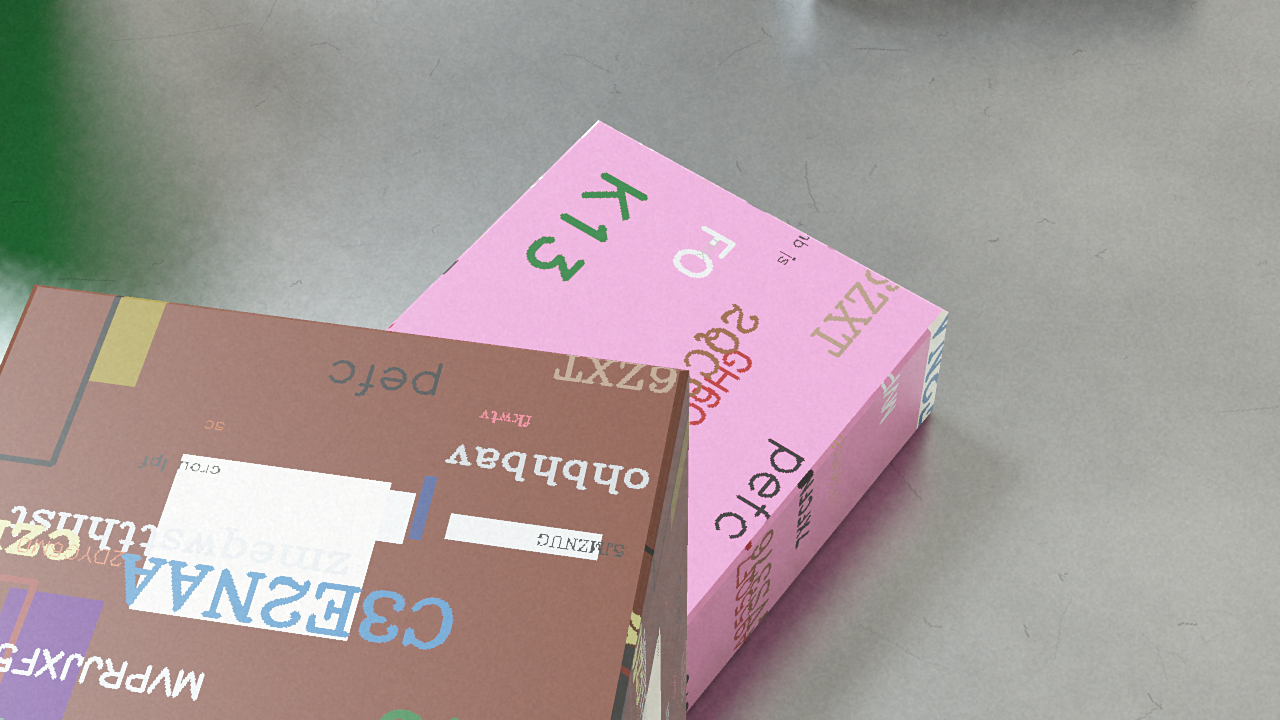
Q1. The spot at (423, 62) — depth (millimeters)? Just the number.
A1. 456

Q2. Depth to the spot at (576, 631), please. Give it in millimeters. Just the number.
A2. 192

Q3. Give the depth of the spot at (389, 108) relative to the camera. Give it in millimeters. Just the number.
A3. 449

